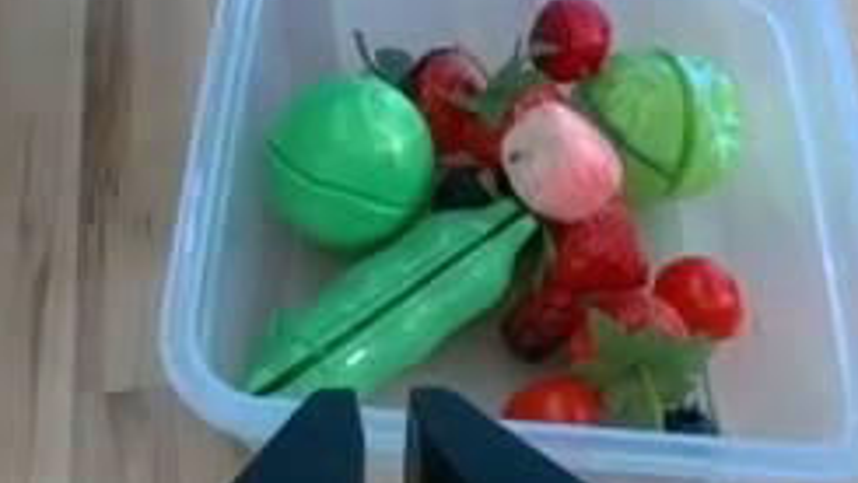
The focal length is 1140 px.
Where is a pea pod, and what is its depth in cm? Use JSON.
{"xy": [429, 278], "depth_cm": 34.1}
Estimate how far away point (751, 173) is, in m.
0.393
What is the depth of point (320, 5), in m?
0.399
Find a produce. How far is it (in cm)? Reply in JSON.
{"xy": [562, 166], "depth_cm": 33.4}
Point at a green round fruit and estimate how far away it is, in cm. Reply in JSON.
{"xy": [344, 148], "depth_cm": 36.0}
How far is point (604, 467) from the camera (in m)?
0.281
